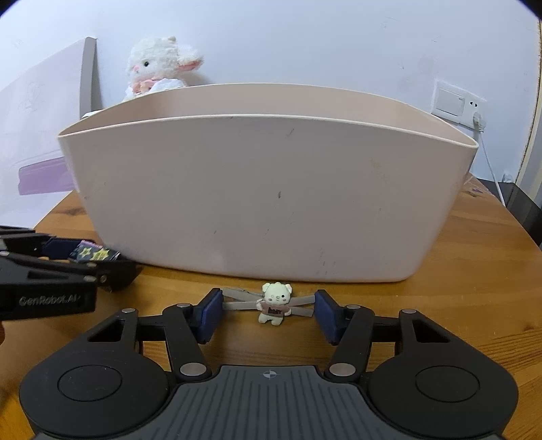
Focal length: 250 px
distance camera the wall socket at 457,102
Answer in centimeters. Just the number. 40.0
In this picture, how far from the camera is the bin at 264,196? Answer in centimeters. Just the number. 12.0
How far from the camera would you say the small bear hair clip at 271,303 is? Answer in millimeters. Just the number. 147
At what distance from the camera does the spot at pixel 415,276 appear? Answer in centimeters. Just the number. 18.6
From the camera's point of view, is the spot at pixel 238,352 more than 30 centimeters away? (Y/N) N
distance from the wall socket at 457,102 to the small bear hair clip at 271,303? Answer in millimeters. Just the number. 614
